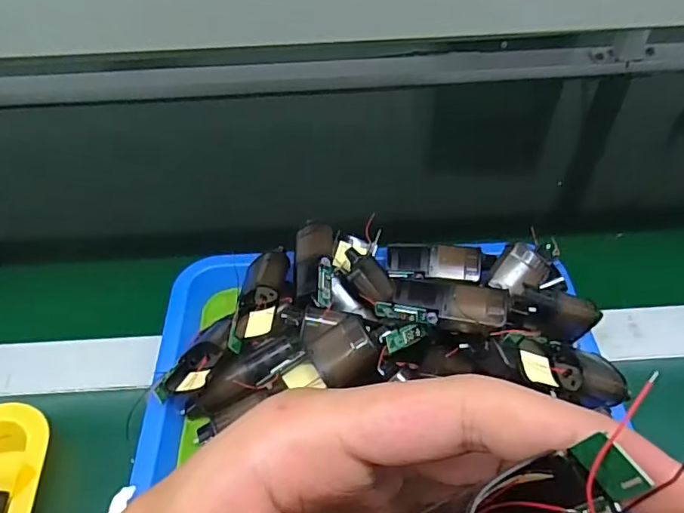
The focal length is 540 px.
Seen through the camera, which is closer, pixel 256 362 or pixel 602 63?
pixel 256 362

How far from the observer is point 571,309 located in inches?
15.50

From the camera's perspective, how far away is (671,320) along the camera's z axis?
457mm

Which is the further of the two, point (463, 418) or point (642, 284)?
point (642, 284)

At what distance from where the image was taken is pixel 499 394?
0.115 metres

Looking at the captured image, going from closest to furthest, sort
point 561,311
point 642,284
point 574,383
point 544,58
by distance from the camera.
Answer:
1. point 574,383
2. point 561,311
3. point 642,284
4. point 544,58

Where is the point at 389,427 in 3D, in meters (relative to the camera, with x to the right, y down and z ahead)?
(0.010, 0.037, 0.117)

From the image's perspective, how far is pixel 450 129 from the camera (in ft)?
3.196

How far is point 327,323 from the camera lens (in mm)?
392

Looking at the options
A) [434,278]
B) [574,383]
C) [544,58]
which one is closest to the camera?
[574,383]

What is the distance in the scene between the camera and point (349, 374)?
360 mm

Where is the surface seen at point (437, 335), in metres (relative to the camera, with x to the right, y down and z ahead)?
(0.069, 0.057, 0.390)

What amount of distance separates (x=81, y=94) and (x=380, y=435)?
1.101 meters

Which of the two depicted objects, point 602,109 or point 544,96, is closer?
point 602,109

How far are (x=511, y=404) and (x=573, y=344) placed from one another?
1.098 feet

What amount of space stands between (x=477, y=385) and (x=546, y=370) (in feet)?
0.897

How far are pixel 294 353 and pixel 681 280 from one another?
559 mm

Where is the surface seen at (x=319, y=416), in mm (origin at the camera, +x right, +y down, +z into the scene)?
(-5, 36, 121)

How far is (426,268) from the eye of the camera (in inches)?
17.32

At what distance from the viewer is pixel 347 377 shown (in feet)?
1.180

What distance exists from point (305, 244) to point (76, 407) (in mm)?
217

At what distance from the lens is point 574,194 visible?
90.6 cm

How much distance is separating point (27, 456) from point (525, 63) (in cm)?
81.6
